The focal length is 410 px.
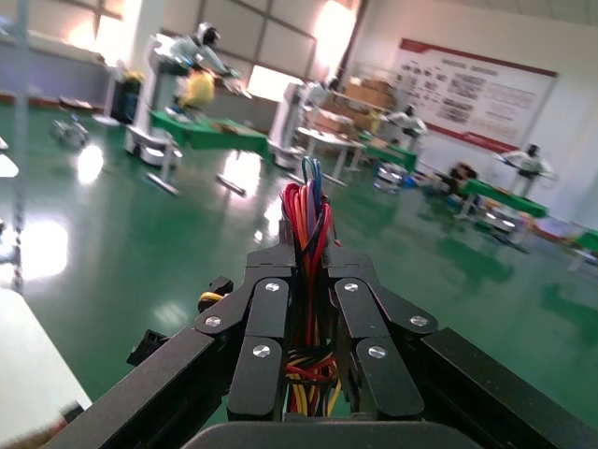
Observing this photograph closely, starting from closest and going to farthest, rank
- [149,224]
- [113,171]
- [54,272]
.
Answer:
[54,272] → [149,224] → [113,171]

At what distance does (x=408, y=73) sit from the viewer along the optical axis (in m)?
7.067

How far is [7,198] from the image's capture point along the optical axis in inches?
102.71

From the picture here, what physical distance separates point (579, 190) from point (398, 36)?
148.05 inches

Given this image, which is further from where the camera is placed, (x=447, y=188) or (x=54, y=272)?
(x=447, y=188)

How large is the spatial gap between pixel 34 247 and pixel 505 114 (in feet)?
20.979

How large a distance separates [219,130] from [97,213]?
124.2 cm

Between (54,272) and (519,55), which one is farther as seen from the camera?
(519,55)

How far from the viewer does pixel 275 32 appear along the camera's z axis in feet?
21.075

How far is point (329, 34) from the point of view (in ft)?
22.980

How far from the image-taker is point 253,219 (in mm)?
3559

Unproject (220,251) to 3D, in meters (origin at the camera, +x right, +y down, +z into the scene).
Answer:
(-0.566, 0.190, 2.879)

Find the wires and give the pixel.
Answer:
(305, 210)

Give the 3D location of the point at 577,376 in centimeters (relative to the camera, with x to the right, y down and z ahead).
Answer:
(189.8, 103.8, 284.5)

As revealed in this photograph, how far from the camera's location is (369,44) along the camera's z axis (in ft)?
24.363

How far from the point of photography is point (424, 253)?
415.9cm

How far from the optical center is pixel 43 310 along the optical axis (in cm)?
187.7

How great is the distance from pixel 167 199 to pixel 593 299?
4.332m
